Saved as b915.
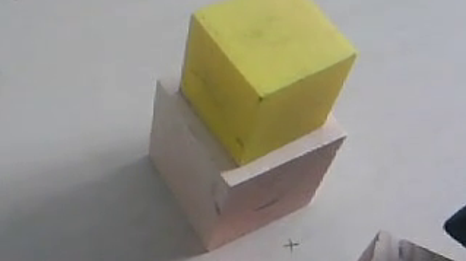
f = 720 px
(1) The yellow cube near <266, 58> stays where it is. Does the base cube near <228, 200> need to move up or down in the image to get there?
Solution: Up
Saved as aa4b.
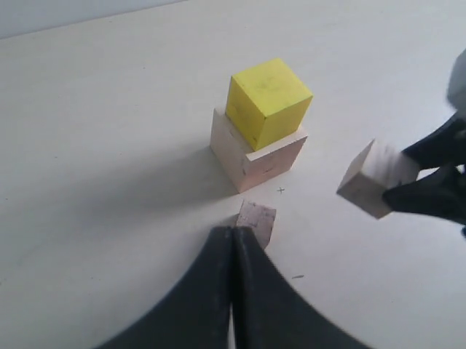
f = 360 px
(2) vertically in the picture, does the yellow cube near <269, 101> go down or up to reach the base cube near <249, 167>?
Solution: Down
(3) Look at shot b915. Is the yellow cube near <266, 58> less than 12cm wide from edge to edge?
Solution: Yes
